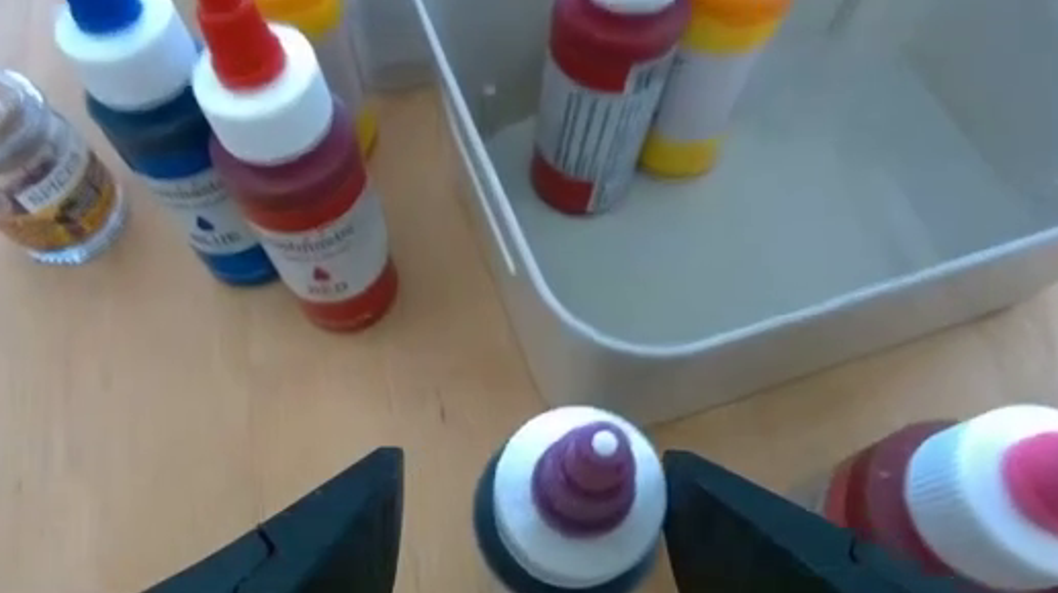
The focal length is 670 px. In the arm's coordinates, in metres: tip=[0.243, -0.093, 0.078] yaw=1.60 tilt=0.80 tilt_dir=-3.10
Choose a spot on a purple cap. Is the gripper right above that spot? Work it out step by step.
Purple cap: pixel (582, 481)
Going straight down, the gripper lands at: (529, 477)
Error right in the image ≈ 0.006 m
Error up in the image ≈ -0.005 m
Image right, in the arm's axes = (cos(yaw), sin(yaw)) = (cos(1.60), sin(1.60)) = (-0.029, 1.000)
Image up, in the arm's axes = (-sin(yaw), cos(yaw)) = (-1.000, -0.029)
Move = error right × image right + error up × image up = 0.006 × (-0.029, 1.000) + (-0.005) × (-1.000, -0.029) = (0.005, 0.006) m
New position = tip + move = (0.243, -0.093) + (0.005, 0.006) = (0.248, -0.087) m
Distance to move = √(0.005² + 0.006²) = 0.008 m
Lined up (within 0.02 m)? 0.008 < 0.02, so yes
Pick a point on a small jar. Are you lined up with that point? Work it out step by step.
Small jar: pixel (15, 160)
Going straight down, the gripper lands at: (529, 477)
Error right in the image ≈ -0.146 m
Error up in the image ≈ 0.110 m
Image right, in the arm's axes = (cos(yaw), sin(yaw)) = (cos(1.60), sin(1.60)) = (-0.029, 1.000)
Image up, in the arm's axes = (-sin(yaw), cos(yaw)) = (-1.000, -0.029)
Move = error right × image right + error up × image up = -0.146 × (-0.029, 1.000) + 0.110 × (-1.000, -0.029) = (-0.106, -0.149) m
New position = tip + move = (0.243, -0.093) + (-0.106, -0.149) = (0.137, -0.242) m
Distance to move = √((-0.106)² + (-0.149)²) = 0.183 m
Lined up (within 0.02 m)? 0.183 ≥ 0.02, so no
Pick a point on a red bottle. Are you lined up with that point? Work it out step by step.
Red bottle: pixel (614, 35)
Going straight down, the gripper lands at: (529, 477)
Error right in the image ≈ 0.026 m
Error up in the image ≈ 0.115 m
Image right, in the arm's axes = (cos(yaw), sin(yaw)) = (cos(1.60), sin(1.60)) = (-0.029, 1.000)
Image up, in the arm's axes = (-sin(yaw), cos(yaw)) = (-1.000, -0.029)
Move = error right × image right + error up × image up = 0.026 × (-0.029, 1.000) + 0.115 × (-1.000, -0.029) = (-0.116, 0.023) m
New position = tip + move = (0.243, -0.093) + (-0.116, 0.023) = (0.127, -0.070) m
Distance to move = √((-0.116)² + 0.023²) = 0.118 m
Lined up (within 0.02 m)? 0.118 ≥ 0.02, so no
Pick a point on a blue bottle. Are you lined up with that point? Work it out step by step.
Blue bottle: pixel (123, 37)
Going straight down, the gripper lands at: (529, 477)
Error right in the image ≈ -0.086 m
Error up in the image ≈ 0.098 m
Image right, in the arm's axes = (cos(yaw), sin(yaw)) = (cos(1.60), sin(1.60)) = (-0.029, 1.000)
Image up, in the arm's axes = (-sin(yaw), cos(yaw)) = (-1.000, -0.029)
Move = error right × image right + error up × image up = -0.086 × (-0.029, 1.000) + 0.098 × (-1.000, -0.029) = (-0.096, -0.089) m
New position = tip + move = (0.243, -0.093) + (-0.096, -0.089) = (0.147, -0.182) m
Distance to move = √((-0.096)² + (-0.089)²) = 0.131 m
Lined up (within 0.02 m)? 0.131 ≥ 0.02, so no
